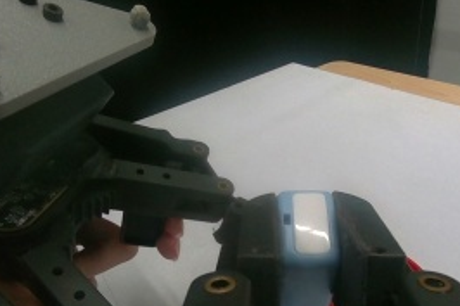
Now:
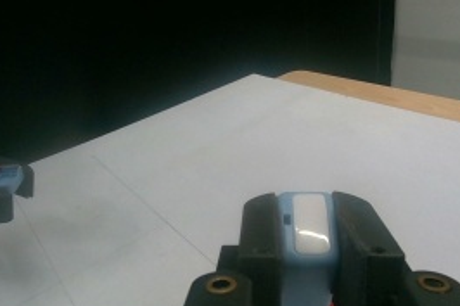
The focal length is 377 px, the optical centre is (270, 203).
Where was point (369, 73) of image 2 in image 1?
[408, 66]
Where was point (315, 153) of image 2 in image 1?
[360, 146]
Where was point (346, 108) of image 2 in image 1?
[392, 101]
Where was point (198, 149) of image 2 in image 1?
[237, 137]
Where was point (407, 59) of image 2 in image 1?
[447, 53]
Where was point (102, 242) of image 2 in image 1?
hidden
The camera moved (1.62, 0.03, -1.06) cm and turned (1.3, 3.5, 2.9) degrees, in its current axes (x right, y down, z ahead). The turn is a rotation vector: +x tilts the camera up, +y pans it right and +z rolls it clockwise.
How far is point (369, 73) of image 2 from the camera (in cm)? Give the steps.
Same point in image 1: (408, 66)
Lens distortion: small
Without the rotation = (408, 66) rotated by (-1.3, -3.5, -2.9) degrees = (375, 72)
Parallax in x = 375 − 369 = 6 px, too small to triangulate
Depth ≈ 147.2 cm
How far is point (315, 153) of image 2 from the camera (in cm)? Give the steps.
Same point in image 1: (360, 146)
Lens distortion: small
Without the rotation = (360, 146) rotated by (-1.3, -3.5, -2.9) degrees = (333, 152)
Parallax in x = 333 − 315 = 18 px
Pixels from centre = 333 − 270 = 63 px
Depth = (focal length × move right − pixels from centre × move ahead) / parallax = (377 × 1.62 − 63 × (-1.06)) / 18 = (610.74 − (-66.78)) / 18 = 677.52 / 18 = 37.6 cm
